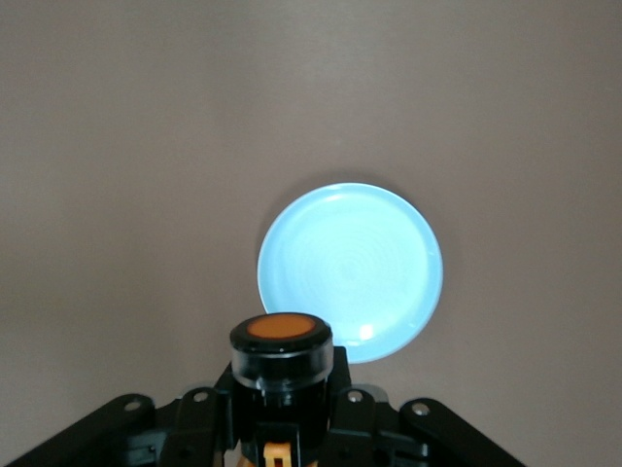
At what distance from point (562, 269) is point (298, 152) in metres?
0.31

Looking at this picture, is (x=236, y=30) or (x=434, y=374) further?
(x=434, y=374)

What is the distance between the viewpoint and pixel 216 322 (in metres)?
0.41

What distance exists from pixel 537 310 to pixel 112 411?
0.43 metres

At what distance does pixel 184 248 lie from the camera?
0.39 m

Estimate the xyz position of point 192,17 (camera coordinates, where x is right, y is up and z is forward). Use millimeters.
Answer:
(-116, 212, 359)

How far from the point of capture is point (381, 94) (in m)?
0.37

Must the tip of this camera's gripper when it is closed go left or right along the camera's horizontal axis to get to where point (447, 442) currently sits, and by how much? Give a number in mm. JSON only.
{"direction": "right", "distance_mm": 44}

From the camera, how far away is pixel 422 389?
42.2 cm

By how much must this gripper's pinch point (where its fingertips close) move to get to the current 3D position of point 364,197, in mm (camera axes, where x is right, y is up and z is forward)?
(61, 103, 215)

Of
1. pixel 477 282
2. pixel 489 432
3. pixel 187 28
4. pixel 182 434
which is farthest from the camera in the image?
pixel 489 432

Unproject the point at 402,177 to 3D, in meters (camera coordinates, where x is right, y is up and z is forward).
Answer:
(0.091, 0.061, 0.385)

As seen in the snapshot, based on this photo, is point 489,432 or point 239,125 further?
point 489,432

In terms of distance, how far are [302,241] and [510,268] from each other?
22.5cm

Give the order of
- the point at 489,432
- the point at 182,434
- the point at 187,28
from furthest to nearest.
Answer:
the point at 489,432 → the point at 187,28 → the point at 182,434

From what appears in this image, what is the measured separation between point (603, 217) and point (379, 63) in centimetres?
28.5

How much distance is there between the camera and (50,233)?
38.9 cm

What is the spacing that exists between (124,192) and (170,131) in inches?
3.07

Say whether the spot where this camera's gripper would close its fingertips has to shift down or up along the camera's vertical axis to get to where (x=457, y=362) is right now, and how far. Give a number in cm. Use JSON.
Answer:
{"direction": "down", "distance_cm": 7.7}

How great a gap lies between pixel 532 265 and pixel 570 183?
0.09m

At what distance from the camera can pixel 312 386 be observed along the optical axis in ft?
0.39

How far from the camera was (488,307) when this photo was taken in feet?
1.34

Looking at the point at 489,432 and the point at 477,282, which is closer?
the point at 477,282

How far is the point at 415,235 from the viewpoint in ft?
1.27

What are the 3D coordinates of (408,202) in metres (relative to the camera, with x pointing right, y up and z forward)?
(0.093, 0.034, 0.372)

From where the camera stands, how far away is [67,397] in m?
0.42

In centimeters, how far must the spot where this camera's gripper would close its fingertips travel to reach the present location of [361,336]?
24.9
